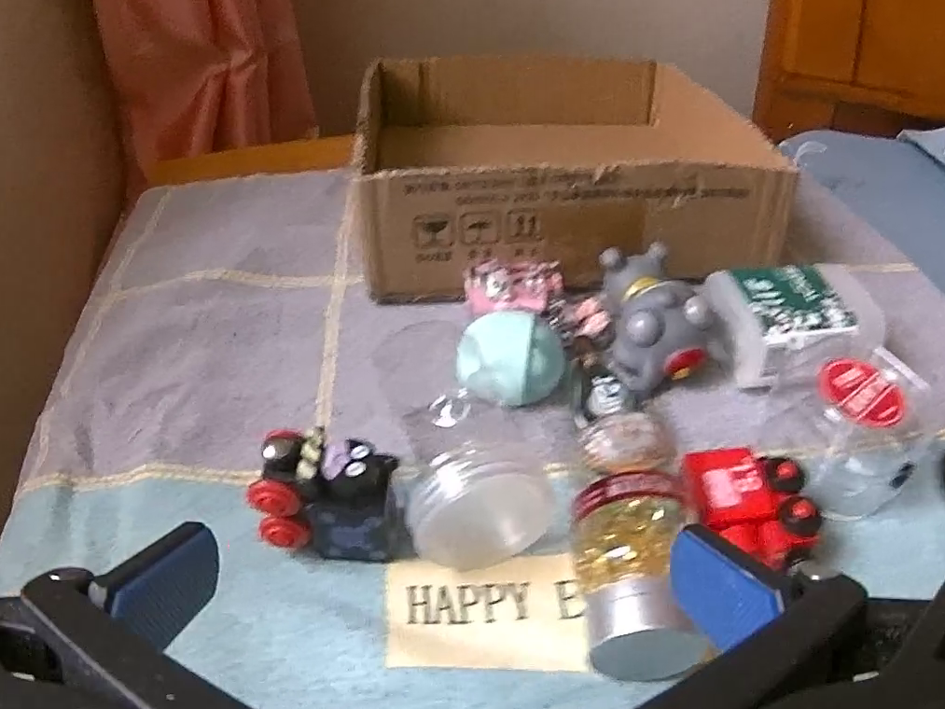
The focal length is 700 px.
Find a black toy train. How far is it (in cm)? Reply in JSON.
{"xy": [321, 494], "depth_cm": 23.8}
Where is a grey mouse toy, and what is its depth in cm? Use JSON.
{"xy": [658, 313], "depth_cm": 31.8}
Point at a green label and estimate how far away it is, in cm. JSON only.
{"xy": [792, 300], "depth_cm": 31.5}
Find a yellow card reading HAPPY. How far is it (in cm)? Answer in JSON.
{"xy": [518, 612], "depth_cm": 24.1}
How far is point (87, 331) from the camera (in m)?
0.375
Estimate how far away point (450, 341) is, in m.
0.361
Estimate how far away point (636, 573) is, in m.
0.208
